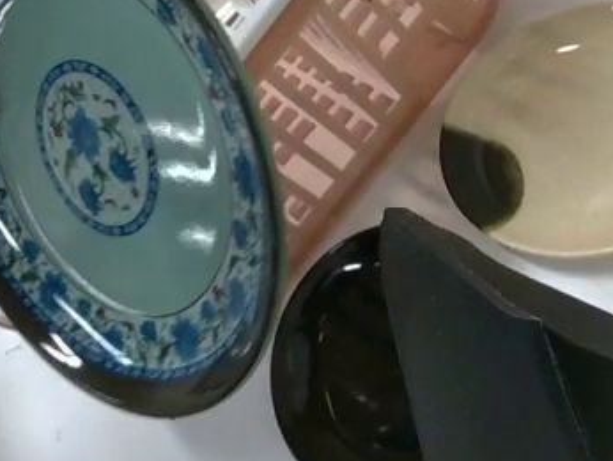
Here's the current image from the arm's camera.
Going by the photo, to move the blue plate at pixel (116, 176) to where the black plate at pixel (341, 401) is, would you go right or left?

Right

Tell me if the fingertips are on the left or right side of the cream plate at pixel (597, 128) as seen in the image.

Left

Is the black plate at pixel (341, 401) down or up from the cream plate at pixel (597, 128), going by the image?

Down

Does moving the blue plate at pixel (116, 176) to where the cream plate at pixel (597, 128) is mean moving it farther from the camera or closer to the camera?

Farther

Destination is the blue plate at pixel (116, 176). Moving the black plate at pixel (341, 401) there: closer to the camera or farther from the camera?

Closer

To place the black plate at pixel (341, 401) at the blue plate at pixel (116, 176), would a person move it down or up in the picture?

Up

